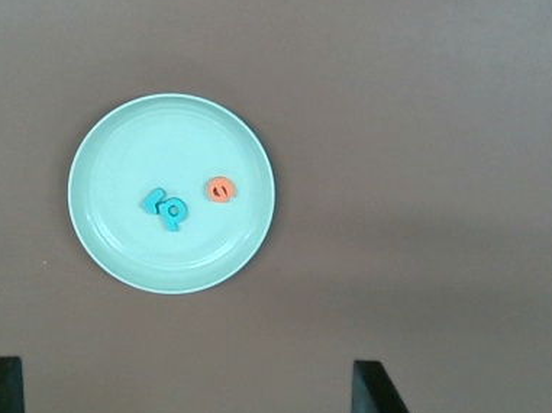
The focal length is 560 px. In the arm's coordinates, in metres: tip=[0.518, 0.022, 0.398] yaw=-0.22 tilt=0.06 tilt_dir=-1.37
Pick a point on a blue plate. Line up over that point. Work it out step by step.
Blue plate: at (170, 144)
Where the gripper would land: (204, 162)
Offset right in the image ≈ -0.034 m
Offset up in the image ≈ 0.018 m
Image right, in the arm's axes = (cos(yaw), sin(yaw)) = (cos(-0.22), sin(-0.22)) = (0.976, -0.218)
Image up, in the arm's axes = (-sin(yaw), cos(yaw)) = (0.218, 0.976)
Move = offset right * image right + offset up * image up = -0.034 * (0.976, -0.218) + 0.018 * (0.218, 0.976) = (-0.029, 0.025) m
New position = tip + move = (0.518, 0.022) + (-0.029, 0.025) = (0.489, 0.047) m
Distance to move = sqrt((-0.029)^2 + 0.025^2) = 0.038 m
Lined up to begin with (within 0.02 m)? 0.038 >= 0.02, so no
